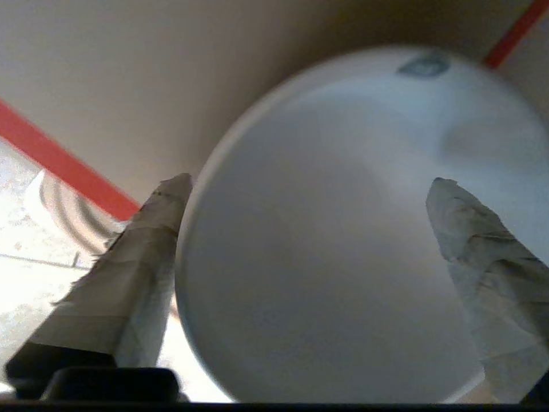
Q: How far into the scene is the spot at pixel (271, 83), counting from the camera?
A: The spot at pixel (271, 83) sits about 0.142 m away.
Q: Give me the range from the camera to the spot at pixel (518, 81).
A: Around 0.202 m.
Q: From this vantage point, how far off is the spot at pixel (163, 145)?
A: It's roughly 0.135 m from the lens.
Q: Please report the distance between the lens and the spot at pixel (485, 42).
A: 0.179 m.
